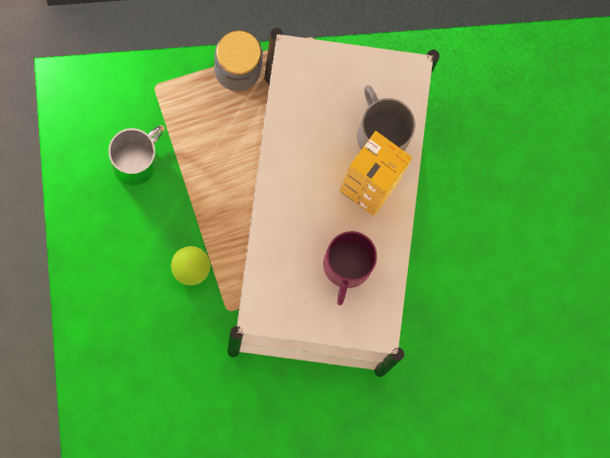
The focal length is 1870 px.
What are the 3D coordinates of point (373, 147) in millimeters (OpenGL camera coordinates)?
(106, 127, -2921)

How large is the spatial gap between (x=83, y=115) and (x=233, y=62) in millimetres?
311

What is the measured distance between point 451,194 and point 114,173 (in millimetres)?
618

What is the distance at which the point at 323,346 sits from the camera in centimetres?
323.2

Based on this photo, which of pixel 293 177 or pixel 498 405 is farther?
pixel 498 405

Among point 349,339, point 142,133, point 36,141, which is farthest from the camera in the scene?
point 36,141

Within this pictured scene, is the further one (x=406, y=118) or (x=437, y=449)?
(x=437, y=449)

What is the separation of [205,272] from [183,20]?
102.6 cm

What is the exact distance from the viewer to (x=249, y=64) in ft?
10.955

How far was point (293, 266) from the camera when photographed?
10.187 feet

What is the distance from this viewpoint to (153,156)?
3325 mm

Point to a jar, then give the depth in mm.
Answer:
(238,60), 3339 mm

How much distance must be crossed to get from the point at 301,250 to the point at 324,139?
0.630 ft

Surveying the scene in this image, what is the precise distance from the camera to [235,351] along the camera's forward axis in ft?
10.764

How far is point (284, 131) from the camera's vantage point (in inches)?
123.70

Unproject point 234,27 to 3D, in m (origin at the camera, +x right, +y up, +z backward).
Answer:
(-0.158, 0.454, -4.221)

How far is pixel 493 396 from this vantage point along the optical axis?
3.396m

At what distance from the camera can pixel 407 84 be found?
3167 mm
